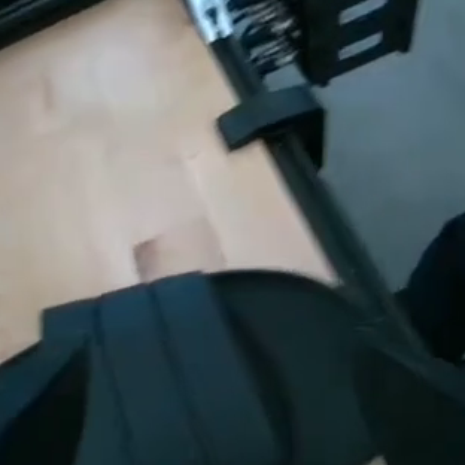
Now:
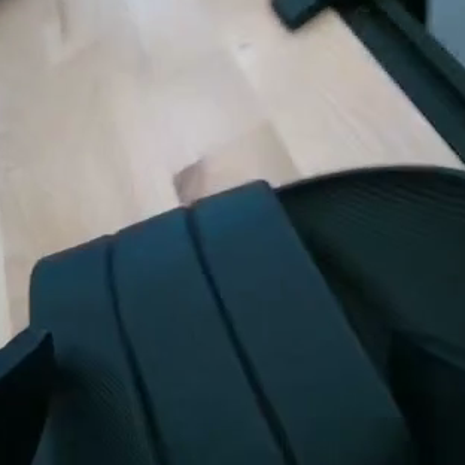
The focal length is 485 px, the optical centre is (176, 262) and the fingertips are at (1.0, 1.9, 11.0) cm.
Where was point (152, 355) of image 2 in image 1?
[124, 385]
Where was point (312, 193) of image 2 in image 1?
[232, 282]
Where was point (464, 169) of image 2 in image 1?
[331, 284]
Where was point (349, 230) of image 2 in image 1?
[254, 311]
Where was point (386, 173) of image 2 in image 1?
[282, 276]
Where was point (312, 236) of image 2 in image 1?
[229, 311]
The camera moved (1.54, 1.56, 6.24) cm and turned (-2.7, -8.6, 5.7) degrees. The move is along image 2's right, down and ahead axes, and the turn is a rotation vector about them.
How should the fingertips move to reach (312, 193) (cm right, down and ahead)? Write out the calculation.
In image 1: (232, 282)
Lens distortion: small
With the camera's turn undone = (232, 282) rotated by (2.7, 8.6, -5.7) degrees = (308, 250)
Parallax in y = 250 − 193 = 57 px
Pixels from centre = 250 − 262 = -12 px
Depth = (focal length × move down − pixels from centre × move ahead) ÷ parallax = (485 × 1.56 − (-12) × 6.24) ÷ 57 = (756.6 − (-74.88)) ÷ 57 = 831.48 ÷ 57 = 14.6 cm
Right of the camera = (x − centre x) × depth ÷ focal length = (312 − 176) × 14.6 ÷ 485 = 4.1 cm
Down from the camera = (y − centre y) × depth ÷ focal length = (193 − 262) × 14.6 ÷ 485 = -2.1 cm
Offset = (right, down, depth) − fingertips = (4.1, -2.1, 14.6) − (1.0, 1.9, 11.0) = (3.1, -4.0, 3.6) cm
Between the fingers? no
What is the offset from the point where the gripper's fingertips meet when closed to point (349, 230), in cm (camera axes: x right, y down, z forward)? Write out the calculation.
In image 1: (254, 311)
Lens distortion: small
With the camera's turn undone = (254, 311) rotated by (2.7, 8.6, -5.7) degrees = (334, 277)
Parallax in y = 277 − 230 = 47 px
Pixels from centre = 277 − 262 = 15 px
Depth = (focal length × move down − pixels from centre × move ahead) ÷ parallax = (485 × 1.56 − 15 × 6.24) ÷ 47 = (756.6 − 93.6) ÷ 47 = 663 ÷ 47 = 14.1 cm
Right of the camera = (x − centre x) × depth ÷ focal length = (349 − 176) × 14.1 ÷ 485 = 5.0 cm
Down from the camera = (y − centre y) × depth ÷ focal length = (230 − 262) × 14.1 ÷ 485 = -0.9 cm
Offset = (right, down, depth) − fingertips = (5.0, -0.9, 14.1) − (1.0, 1.9, 11.0) = (4.0, -2.8, 3.1) cm
Between the fingers? no
